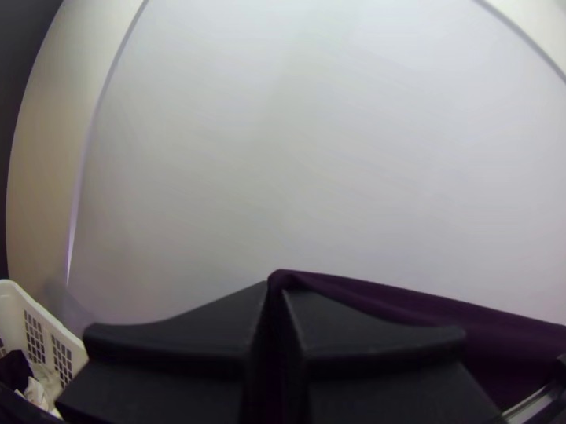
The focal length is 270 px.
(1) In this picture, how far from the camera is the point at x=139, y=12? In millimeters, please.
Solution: approximately 580 millimeters
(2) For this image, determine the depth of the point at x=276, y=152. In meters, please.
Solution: approximately 0.60 meters
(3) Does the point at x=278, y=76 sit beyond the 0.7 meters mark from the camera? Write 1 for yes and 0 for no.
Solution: 0
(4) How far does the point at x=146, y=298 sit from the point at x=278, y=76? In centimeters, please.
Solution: approximately 69 centimeters
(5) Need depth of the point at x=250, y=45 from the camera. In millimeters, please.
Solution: approximately 569 millimeters
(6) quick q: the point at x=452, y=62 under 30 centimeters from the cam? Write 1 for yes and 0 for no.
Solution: 0
